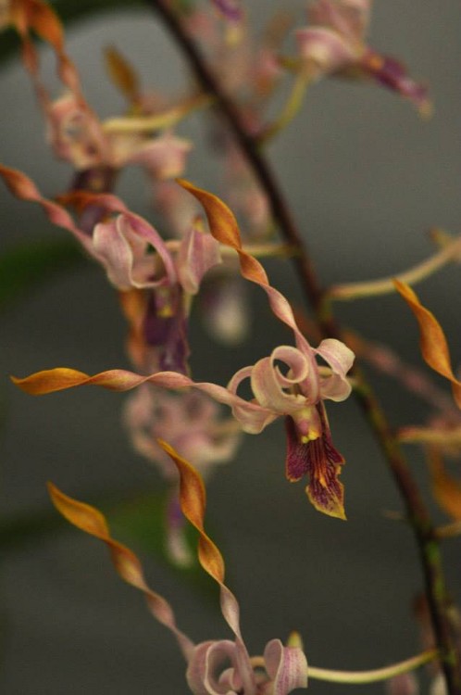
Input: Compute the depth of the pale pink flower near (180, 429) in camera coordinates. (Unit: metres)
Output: approximately 0.330 metres
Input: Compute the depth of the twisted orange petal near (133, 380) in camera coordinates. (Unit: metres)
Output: approximately 0.235 metres
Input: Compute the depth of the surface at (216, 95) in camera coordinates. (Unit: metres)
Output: approximately 0.312 metres
